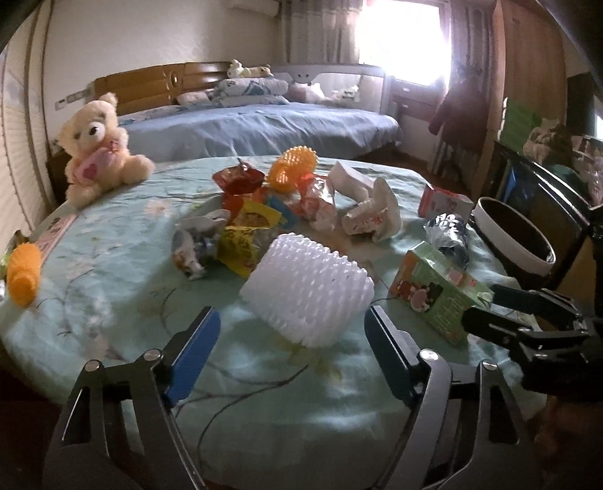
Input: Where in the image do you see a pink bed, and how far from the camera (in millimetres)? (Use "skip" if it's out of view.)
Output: skip
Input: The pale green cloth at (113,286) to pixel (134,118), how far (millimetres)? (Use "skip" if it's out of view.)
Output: It's about 2017 mm.
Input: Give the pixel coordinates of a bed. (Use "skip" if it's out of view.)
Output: (264,127)
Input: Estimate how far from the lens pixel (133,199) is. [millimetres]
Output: 324 mm or so.
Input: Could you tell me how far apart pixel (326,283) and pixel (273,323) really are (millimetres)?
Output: They're about 44 mm apart.
